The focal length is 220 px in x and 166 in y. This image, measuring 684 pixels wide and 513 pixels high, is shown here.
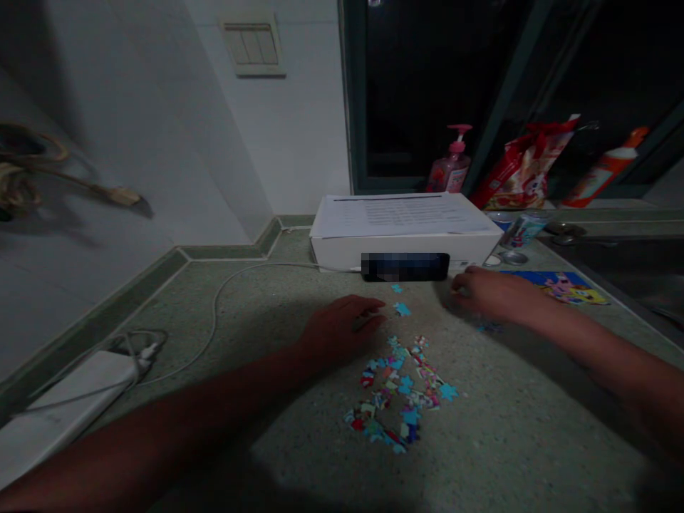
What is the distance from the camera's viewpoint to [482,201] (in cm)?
60.1

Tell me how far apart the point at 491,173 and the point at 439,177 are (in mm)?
158

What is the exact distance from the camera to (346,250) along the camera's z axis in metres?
0.42

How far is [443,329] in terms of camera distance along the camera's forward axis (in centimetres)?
34.0

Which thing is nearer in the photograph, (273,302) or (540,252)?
(273,302)

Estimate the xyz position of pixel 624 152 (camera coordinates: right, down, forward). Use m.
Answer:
(0.649, -0.316, 0.445)

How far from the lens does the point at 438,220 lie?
410 millimetres

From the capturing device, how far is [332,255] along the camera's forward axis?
424 millimetres

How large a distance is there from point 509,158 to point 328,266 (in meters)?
0.55

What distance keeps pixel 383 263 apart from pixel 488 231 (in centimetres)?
20.4

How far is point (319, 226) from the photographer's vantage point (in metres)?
0.42

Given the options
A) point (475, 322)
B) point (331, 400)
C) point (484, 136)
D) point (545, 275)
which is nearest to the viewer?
point (331, 400)

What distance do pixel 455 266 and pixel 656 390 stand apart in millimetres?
294

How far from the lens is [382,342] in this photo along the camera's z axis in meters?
0.33

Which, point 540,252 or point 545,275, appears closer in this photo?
point 545,275

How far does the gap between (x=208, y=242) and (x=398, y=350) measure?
0.48 meters

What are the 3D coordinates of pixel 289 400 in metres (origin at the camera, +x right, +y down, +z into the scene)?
(-0.064, 0.237, 0.283)

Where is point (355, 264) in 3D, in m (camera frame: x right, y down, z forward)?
(0.029, 0.021, 0.441)

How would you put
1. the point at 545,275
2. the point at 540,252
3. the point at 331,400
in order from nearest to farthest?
the point at 331,400
the point at 545,275
the point at 540,252

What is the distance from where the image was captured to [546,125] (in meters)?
0.44

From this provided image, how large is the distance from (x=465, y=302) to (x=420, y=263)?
12.9cm

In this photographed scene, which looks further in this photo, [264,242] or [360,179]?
[360,179]

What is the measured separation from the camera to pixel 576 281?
1.296ft
